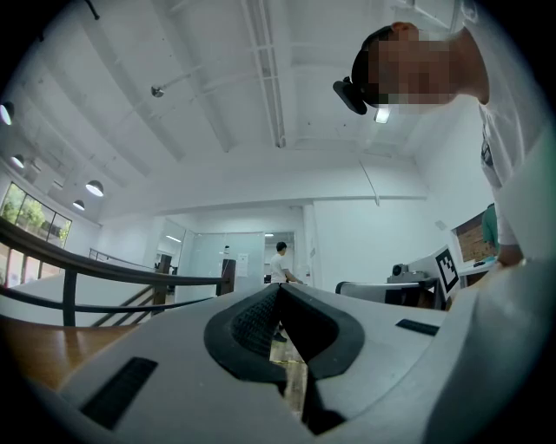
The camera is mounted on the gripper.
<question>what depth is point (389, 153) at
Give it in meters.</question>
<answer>2.303m from the camera.</answer>
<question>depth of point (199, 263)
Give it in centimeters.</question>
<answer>Roughly 398.2cm.</answer>
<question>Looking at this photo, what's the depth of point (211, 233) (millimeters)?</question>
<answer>I'd estimate 4399mm.</answer>
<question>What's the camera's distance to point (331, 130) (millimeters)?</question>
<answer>I'd say 2340mm.</answer>
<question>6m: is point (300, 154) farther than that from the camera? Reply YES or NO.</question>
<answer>NO</answer>
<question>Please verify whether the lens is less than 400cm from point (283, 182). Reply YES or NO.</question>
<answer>YES</answer>
